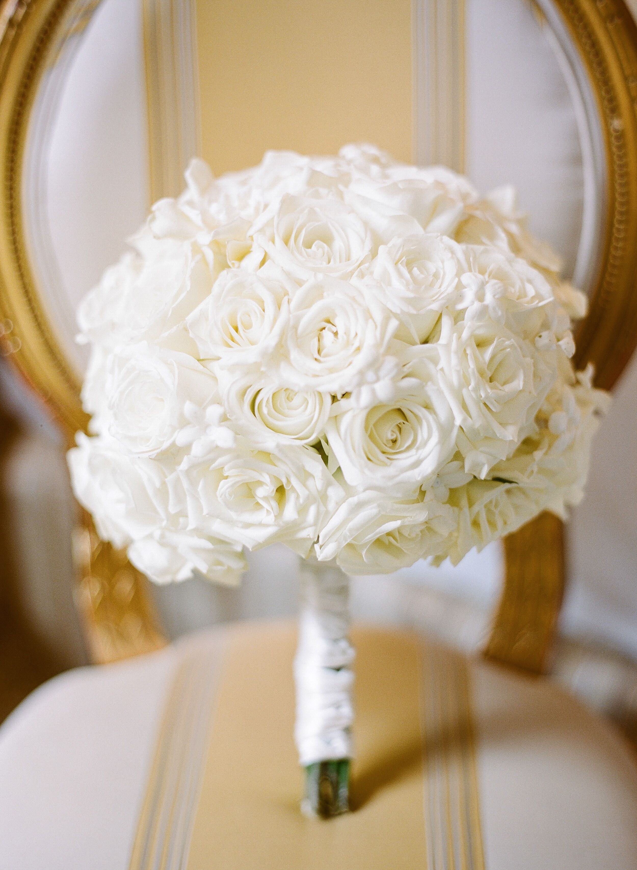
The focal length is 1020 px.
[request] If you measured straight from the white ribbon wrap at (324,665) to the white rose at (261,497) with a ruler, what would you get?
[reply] roughly 13.0 centimetres
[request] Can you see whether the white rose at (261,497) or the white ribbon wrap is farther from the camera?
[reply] the white ribbon wrap
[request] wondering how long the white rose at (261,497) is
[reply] That's around 6.6 centimetres.
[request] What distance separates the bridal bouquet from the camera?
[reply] I'd estimate 42.1 centimetres.
